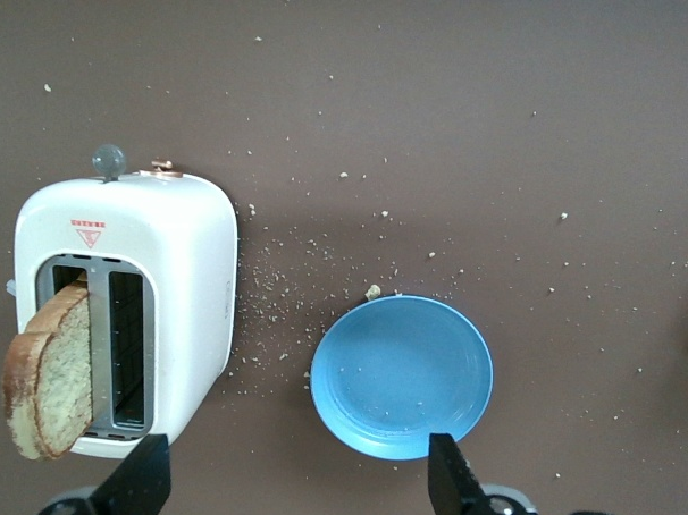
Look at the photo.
Suppose I mirror this picture across its vertical axis. Would the toaster then appear on the left or right? Answer in JSON.
Answer: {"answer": "right"}
To come at the toaster from its side facing away from the gripper, should you approach it from its right or left, in the camera's view? Answer in JSON.
Answer: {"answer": "left"}
